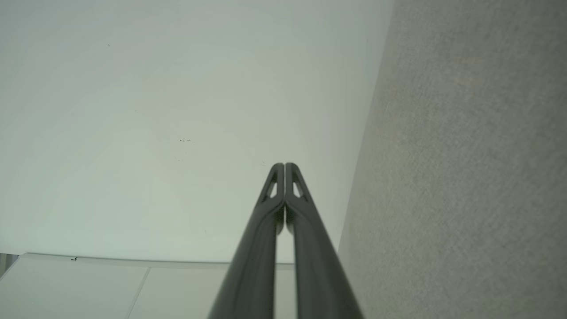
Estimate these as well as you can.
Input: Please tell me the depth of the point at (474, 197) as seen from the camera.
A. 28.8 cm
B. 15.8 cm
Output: B. 15.8 cm
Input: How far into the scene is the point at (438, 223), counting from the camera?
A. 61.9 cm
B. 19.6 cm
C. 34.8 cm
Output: B. 19.6 cm
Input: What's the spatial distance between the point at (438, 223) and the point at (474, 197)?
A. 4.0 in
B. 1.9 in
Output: B. 1.9 in
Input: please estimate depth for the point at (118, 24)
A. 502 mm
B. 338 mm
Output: A. 502 mm
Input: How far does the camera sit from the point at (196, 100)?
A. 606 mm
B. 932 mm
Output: A. 606 mm
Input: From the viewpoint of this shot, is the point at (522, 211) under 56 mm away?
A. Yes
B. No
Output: B. No
